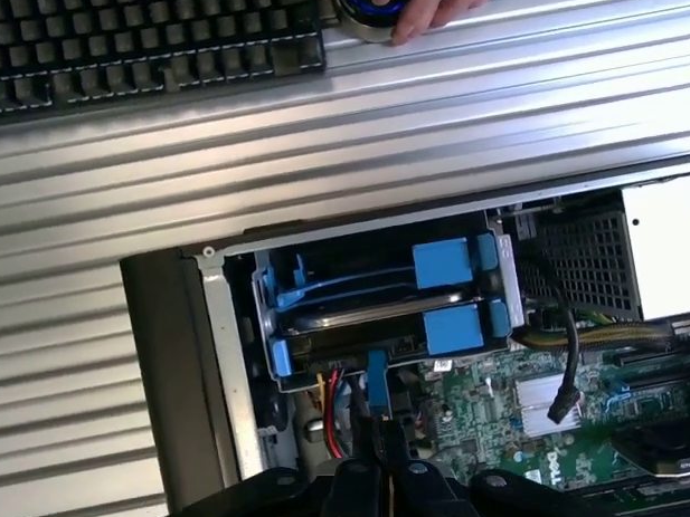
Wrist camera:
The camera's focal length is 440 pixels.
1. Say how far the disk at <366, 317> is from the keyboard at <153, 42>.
0.268 m
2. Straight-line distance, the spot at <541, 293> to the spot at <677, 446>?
0.140 m
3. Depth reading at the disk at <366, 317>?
0.214 m
